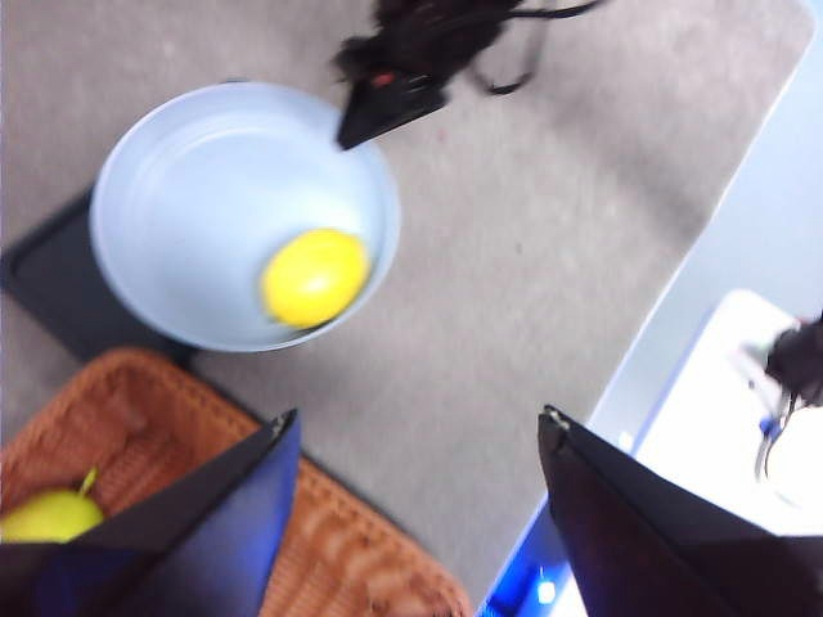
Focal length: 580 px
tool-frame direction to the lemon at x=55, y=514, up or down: down
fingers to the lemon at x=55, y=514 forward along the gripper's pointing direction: 6.3 in
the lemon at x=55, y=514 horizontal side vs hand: left
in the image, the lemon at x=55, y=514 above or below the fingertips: below
